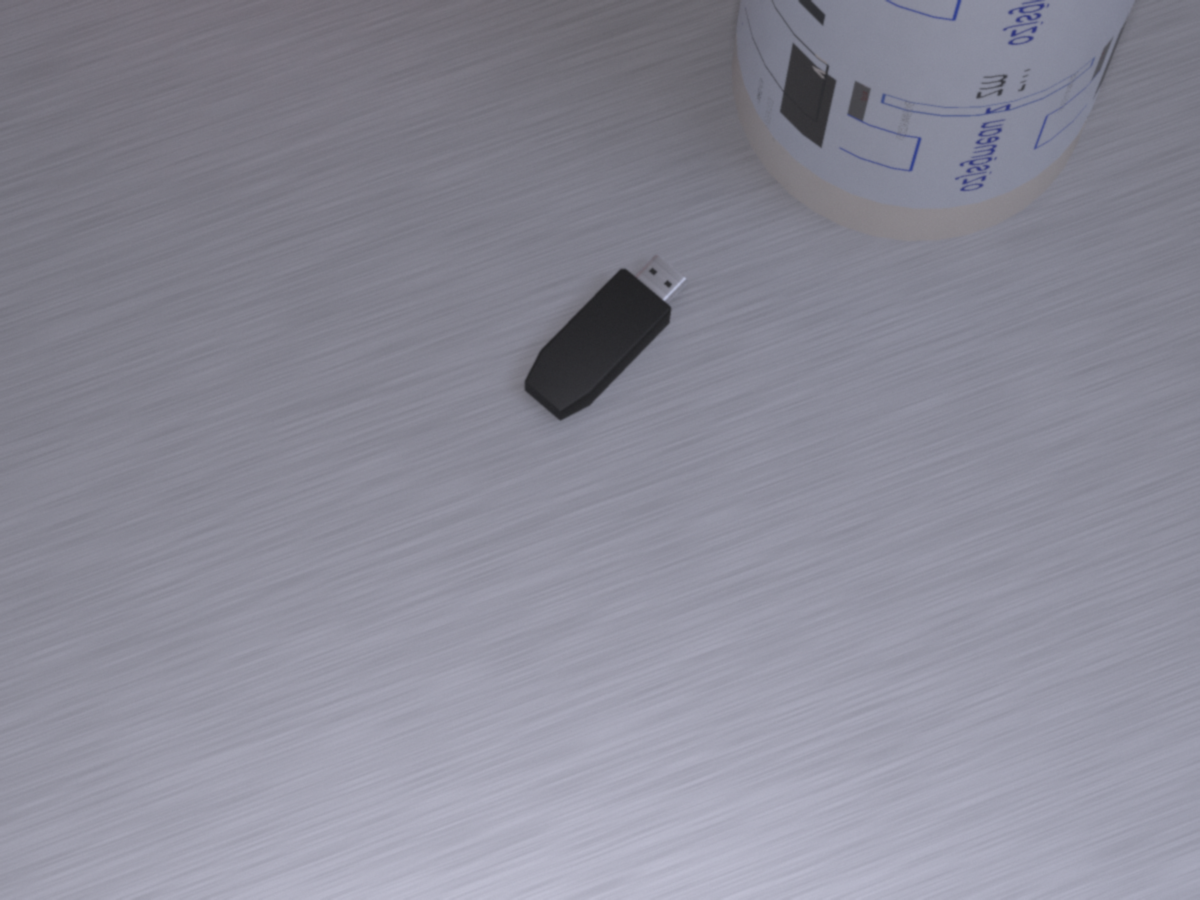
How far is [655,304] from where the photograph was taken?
58.4cm

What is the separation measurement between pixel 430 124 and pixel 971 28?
0.13 meters

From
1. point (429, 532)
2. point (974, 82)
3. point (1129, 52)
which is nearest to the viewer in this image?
point (974, 82)

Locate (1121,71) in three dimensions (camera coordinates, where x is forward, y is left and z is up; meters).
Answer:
(0.611, -0.100, 0.073)

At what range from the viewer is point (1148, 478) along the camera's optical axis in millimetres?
583

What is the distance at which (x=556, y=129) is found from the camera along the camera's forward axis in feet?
1.98

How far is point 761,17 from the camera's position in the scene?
0.56m

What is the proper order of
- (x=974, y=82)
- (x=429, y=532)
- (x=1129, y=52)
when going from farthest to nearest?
(x=1129, y=52) > (x=429, y=532) > (x=974, y=82)

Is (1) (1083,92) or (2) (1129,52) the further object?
(2) (1129,52)

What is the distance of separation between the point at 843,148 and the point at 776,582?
0.08 m

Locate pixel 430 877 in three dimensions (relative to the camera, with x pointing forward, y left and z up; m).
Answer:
(0.555, 0.029, -0.074)

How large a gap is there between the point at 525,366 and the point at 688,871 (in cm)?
9.9

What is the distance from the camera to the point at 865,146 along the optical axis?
0.56m

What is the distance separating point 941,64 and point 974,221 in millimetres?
68

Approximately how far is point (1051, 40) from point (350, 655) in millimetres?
163

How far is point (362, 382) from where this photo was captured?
585mm

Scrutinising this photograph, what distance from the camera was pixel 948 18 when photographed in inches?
20.27

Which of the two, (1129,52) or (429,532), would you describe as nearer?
(429,532)

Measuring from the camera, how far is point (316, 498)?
0.58 meters

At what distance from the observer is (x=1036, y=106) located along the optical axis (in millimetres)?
551

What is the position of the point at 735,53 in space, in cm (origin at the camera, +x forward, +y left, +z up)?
(60.0, -2.5, 7.5)

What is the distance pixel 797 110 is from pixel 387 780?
14.0 centimetres
